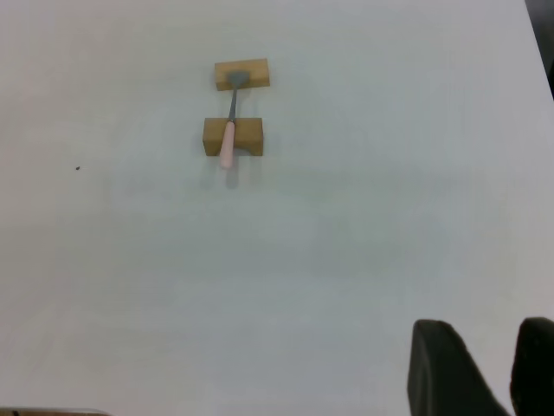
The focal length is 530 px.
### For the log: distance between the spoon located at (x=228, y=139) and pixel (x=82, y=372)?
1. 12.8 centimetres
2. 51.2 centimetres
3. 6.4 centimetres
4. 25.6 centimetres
4

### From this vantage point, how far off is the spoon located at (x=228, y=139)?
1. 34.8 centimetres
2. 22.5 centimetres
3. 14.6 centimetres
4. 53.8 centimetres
4

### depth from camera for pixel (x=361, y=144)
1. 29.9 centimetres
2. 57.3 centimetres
2

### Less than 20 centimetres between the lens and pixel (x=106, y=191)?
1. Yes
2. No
2

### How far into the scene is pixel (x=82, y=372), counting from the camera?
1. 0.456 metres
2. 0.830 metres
1

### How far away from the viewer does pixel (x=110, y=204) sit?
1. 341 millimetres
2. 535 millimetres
2

